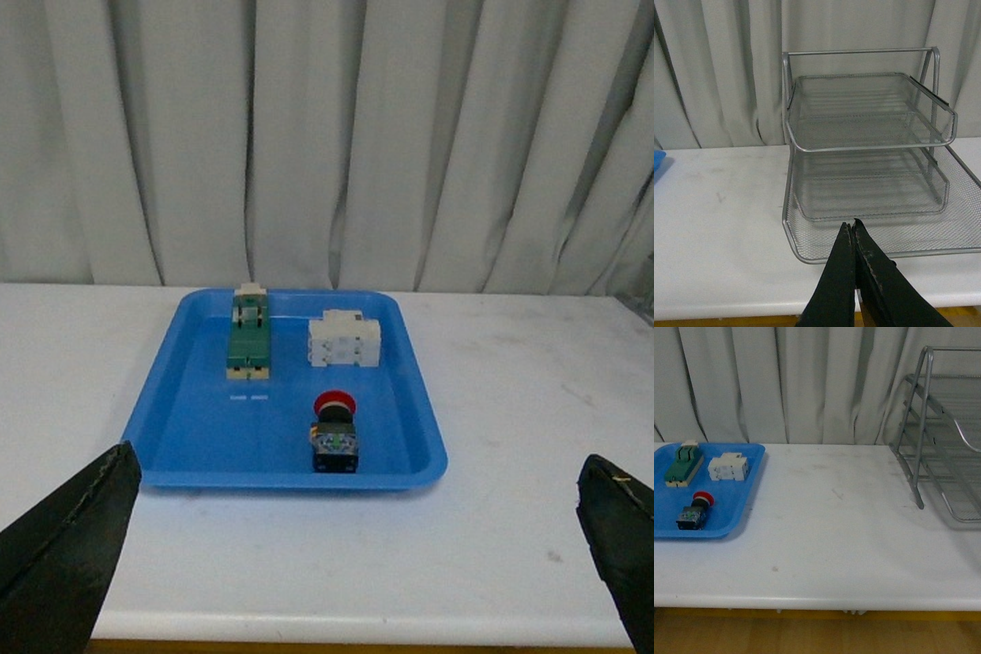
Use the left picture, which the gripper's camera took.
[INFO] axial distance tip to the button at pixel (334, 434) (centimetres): 27.1
